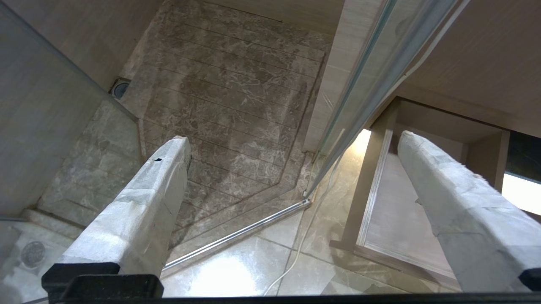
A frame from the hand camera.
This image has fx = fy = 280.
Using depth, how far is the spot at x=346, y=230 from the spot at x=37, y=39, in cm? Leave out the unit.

74.5

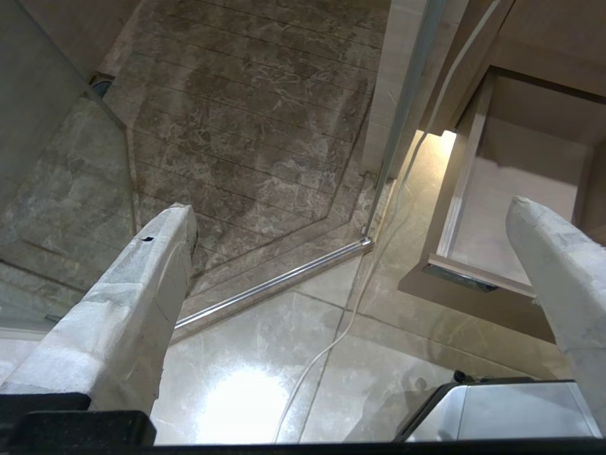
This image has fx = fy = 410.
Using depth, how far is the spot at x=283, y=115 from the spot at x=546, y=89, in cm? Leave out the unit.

58.6

